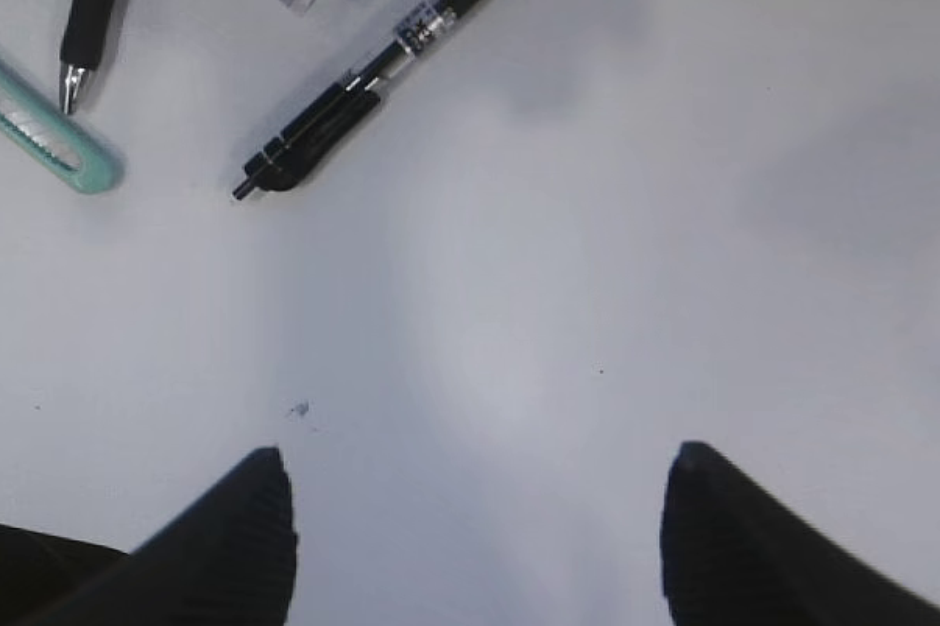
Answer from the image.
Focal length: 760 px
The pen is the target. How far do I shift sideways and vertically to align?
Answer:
Left by 1.1 inches, up by 1.6 inches.
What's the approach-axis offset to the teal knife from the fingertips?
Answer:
6.1 inches.
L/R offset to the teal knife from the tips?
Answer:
Left by 5.3 inches.
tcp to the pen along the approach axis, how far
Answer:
6.2 inches.
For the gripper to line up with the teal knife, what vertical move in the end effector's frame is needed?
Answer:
Up by 1.0 inches.
